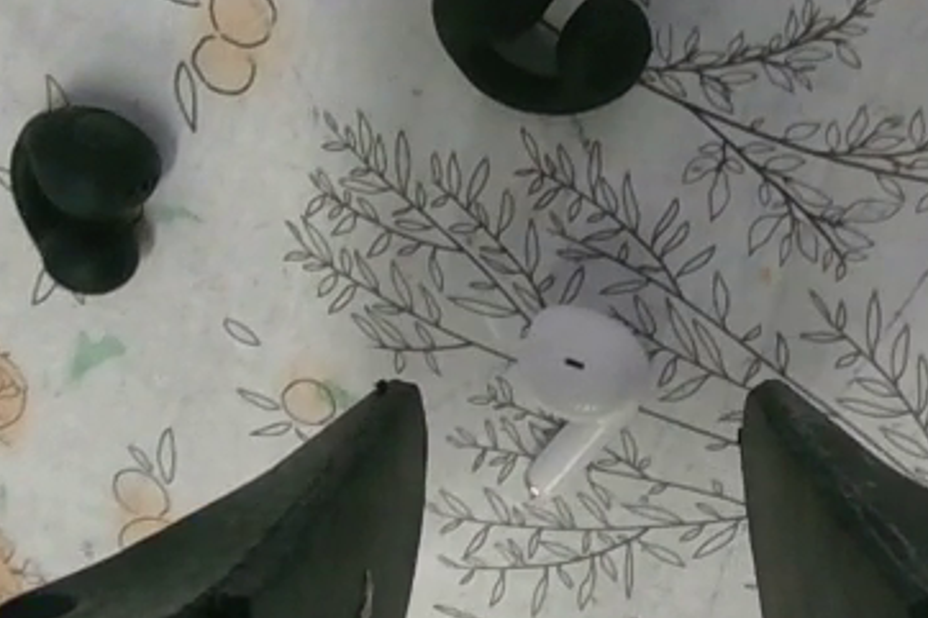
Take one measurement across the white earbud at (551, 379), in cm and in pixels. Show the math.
Real span ≈ 1.9 cm
Edges: (520, 344), (605, 440)
Span in the image = √((605 - 520)² + (440 - 344)²) = 128 px
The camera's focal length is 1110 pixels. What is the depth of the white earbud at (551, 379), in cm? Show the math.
Depth = focal length × real span / span in the image = 1110 × 1.9 / 128 = 16.5 cm
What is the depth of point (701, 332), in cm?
15.6
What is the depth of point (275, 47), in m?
0.151
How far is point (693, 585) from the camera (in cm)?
17.1
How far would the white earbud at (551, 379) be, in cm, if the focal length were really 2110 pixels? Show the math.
Depth = focal length × real span / span in the image = 2110 × 1.9 / 128 = 31.3 cm
